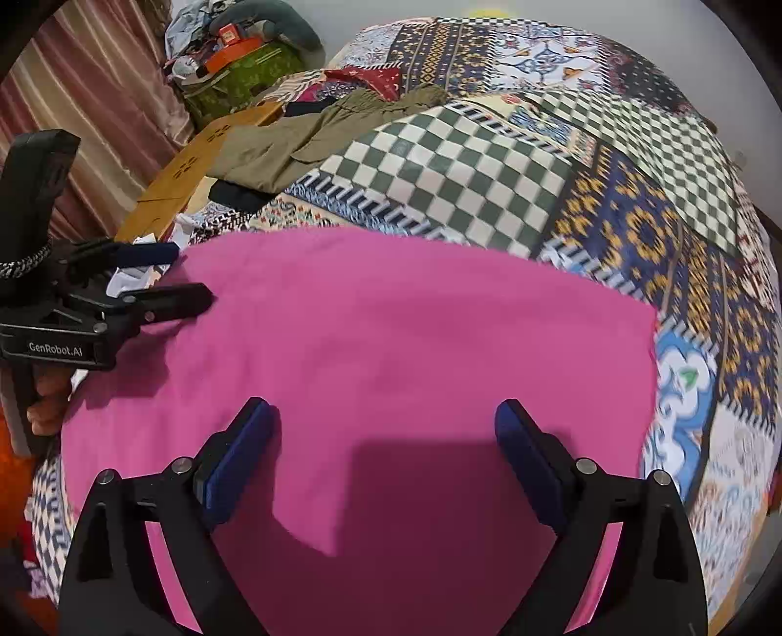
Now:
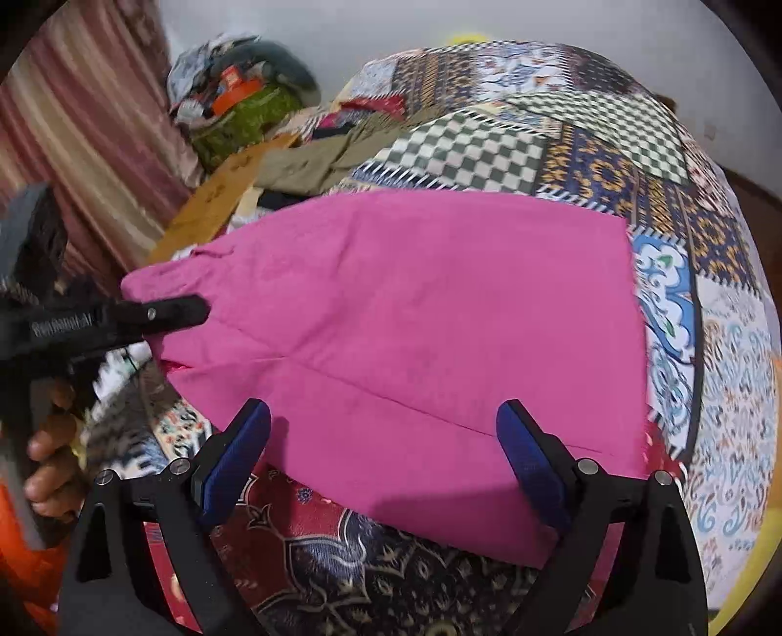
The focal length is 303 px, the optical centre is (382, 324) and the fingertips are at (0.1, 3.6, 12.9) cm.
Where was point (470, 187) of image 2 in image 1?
[447, 224]
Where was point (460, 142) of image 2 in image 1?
[444, 154]
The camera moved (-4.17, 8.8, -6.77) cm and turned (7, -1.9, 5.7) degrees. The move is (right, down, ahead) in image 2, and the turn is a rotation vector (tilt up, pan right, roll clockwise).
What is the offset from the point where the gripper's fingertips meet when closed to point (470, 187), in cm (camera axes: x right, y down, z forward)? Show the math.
In image 1: (447, 224)
Lens distortion: too large to triangulate
Depth by eye: about 26.7 cm
Right of the camera: about 8.7 cm
Down from the camera: about -13.4 cm
Offset = (right, down, depth) - fingertips = (8.7, -13.4, 26.7) - (0.1, 3.6, 12.9) = (8.6, -17.0, 13.8) cm
Between the fingers? no
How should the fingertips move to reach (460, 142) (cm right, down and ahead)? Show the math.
In image 1: (444, 154)
Lens distortion: too large to triangulate
Depth by eye: about 26.1 cm
Right of the camera: about 8.0 cm
Down from the camera: about -18.5 cm
Offset = (right, down, depth) - fingertips = (8.0, -18.5, 26.1) - (0.1, 3.6, 12.9) = (7.9, -22.1, 13.2) cm
Between the fingers? no
